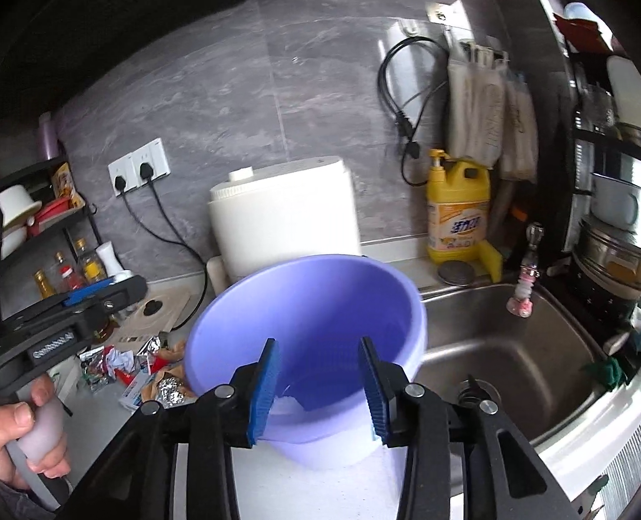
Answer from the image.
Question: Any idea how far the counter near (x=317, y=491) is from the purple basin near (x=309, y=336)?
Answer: Approximately 189 mm.

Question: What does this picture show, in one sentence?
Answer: It shows a cluttered kitchen counter beside a sink, seen from a hand-held gripper with two blue-tipped jaws.

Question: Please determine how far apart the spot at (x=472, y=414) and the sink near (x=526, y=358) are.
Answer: Approximately 532 mm.

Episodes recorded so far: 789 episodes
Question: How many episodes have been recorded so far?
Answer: 789 episodes

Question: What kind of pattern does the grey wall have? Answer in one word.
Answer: Marbled

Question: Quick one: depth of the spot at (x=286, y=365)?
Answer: Approximately 307 mm.

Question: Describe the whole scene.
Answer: A kitchen counter has a large purple basin on it, with a metal sink to the right and a white container behind. Bottles, packets and shelves of kitchenware surround it, and cables run along the grey wall. A black gripper reaches in from the bottom, and a hand holds a handle at the left.

